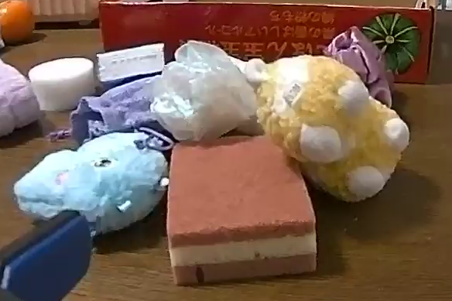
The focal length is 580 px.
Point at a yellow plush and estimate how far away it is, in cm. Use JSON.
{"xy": [315, 107], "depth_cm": 27.6}
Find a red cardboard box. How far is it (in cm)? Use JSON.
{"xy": [255, 13], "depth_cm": 52.0}
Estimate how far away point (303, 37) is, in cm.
51.9
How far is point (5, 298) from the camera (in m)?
0.072
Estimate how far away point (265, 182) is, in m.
0.292
